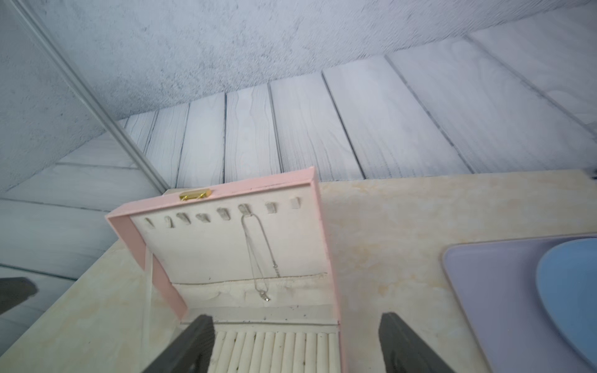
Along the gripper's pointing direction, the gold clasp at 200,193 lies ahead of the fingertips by 5.5 inches.
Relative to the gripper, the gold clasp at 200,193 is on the left.
